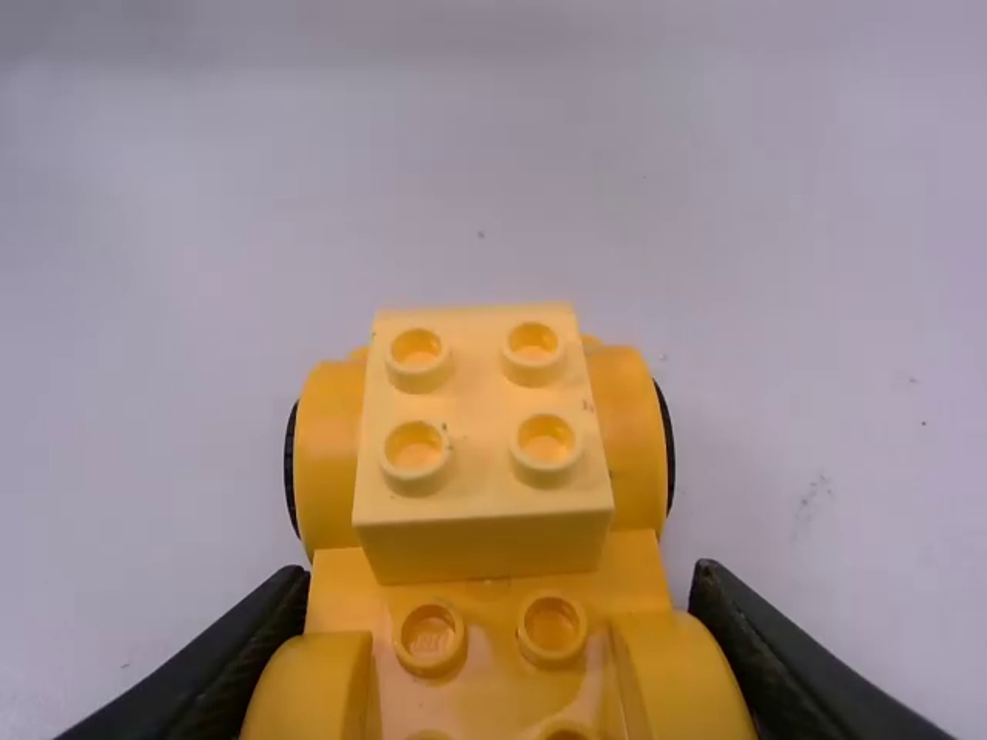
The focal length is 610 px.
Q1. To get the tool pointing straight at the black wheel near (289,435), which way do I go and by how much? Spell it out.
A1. three centimetres left / two centimetres up

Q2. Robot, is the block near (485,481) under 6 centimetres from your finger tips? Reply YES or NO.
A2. YES

